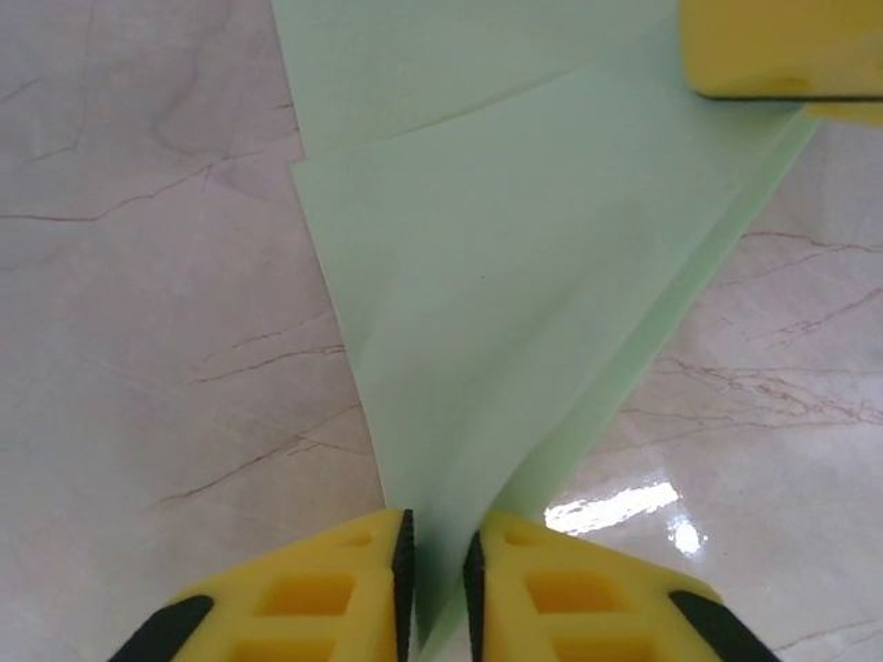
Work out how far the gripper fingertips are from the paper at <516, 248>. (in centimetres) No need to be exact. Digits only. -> 5
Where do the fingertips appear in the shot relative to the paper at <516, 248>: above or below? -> below
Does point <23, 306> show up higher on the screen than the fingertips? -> yes
